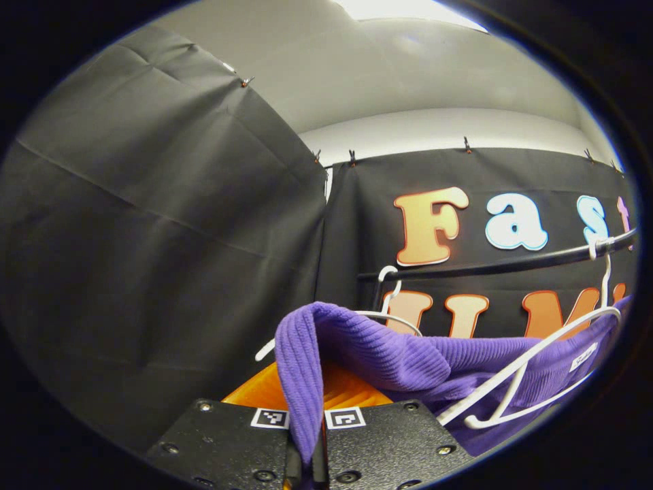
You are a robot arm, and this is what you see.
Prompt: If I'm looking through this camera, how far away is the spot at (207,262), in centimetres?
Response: It's roughly 46.2 cm from the lens.

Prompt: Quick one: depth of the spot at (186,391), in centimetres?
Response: Approximately 32.8 cm.

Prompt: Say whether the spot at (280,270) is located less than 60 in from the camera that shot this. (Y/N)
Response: Y.

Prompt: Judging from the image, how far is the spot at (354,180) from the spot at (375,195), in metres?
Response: About 0.163 m, straight-line.

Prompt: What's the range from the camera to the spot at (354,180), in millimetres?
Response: It's 935 mm away.

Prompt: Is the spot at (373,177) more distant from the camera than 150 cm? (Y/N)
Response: N.

